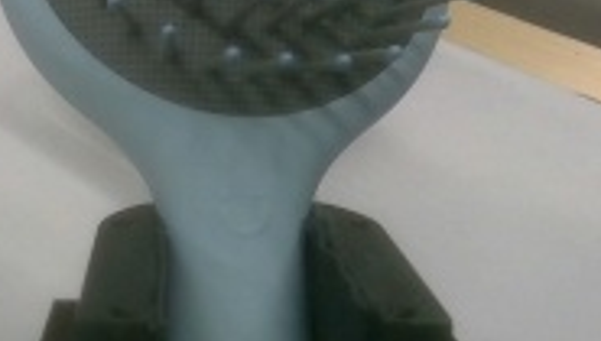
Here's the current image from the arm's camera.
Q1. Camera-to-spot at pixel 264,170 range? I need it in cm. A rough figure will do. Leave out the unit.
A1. 10

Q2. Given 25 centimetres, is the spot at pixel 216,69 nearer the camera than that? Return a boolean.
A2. true

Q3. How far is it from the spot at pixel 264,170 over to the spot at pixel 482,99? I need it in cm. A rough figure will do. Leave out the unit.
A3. 31

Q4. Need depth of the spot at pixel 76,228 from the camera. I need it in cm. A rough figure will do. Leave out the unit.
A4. 28

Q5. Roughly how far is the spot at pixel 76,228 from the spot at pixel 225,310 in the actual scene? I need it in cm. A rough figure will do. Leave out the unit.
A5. 20

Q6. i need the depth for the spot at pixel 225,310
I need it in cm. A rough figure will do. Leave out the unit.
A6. 9

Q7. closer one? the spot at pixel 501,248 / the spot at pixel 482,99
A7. spot at pixel 501,248

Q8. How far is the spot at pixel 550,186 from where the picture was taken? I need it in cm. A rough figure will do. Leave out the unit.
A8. 34

